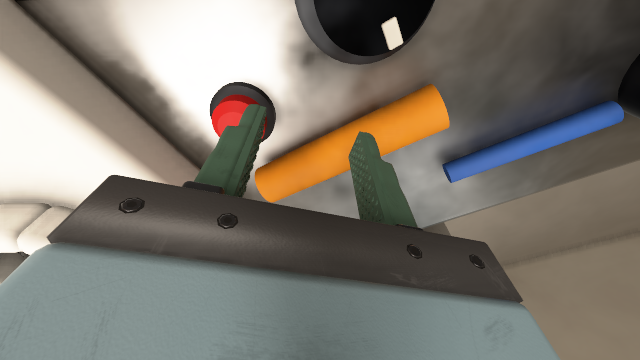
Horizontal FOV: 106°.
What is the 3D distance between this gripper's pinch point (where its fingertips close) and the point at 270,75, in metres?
0.07

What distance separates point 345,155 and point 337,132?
0.067 feet

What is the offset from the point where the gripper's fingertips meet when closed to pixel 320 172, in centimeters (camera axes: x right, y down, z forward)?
(0.6, 2.2, 5.1)

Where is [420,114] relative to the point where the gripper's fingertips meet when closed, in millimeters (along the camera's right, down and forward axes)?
(77, -18, 22)

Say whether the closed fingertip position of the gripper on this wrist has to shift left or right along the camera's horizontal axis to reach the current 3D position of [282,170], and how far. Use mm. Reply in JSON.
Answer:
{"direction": "left", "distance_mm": 26}

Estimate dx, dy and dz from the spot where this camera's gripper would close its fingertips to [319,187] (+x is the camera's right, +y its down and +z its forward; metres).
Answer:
(0.005, 0.037, 0.110)

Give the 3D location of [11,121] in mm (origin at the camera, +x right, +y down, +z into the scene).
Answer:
(-187, -35, 148)

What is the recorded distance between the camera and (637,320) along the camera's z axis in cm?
144.8

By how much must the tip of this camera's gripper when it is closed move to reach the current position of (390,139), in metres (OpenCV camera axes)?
(0.058, -0.002, 0.032)

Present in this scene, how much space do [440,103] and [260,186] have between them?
0.15 meters

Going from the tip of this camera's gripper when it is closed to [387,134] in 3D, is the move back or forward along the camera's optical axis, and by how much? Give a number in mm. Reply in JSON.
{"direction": "forward", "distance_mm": 31}

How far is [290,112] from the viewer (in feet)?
0.67

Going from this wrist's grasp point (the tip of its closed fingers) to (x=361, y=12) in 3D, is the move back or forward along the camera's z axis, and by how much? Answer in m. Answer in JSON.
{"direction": "back", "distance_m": 0.025}

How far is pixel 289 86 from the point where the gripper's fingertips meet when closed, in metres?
0.06

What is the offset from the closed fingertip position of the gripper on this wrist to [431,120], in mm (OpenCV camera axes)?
(85, -13, 23)

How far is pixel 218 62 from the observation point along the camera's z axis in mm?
179

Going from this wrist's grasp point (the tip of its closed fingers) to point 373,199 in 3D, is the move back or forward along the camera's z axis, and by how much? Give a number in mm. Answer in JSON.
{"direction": "back", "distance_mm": 42}

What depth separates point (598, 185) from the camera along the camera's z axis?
1.42 metres

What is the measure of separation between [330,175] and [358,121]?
1.94 inches

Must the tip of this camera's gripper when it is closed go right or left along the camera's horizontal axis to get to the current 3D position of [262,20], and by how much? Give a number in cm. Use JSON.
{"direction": "left", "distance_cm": 3.3}
